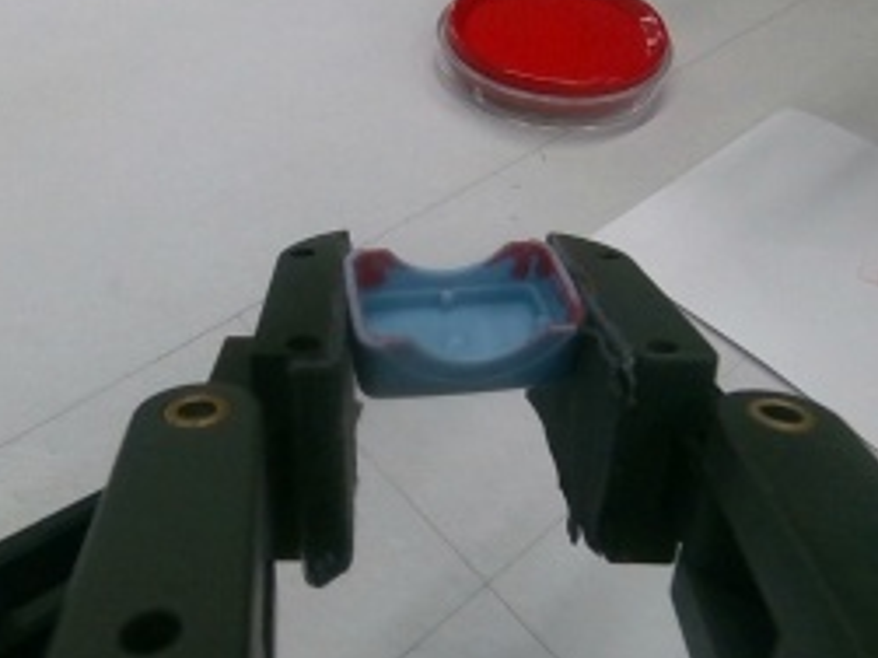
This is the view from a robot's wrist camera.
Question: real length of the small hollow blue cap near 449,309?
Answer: Probably 2.3 cm.

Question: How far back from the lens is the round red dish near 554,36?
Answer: Looks like 25.8 cm.

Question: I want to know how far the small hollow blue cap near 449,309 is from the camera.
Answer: Looks like 8.0 cm.

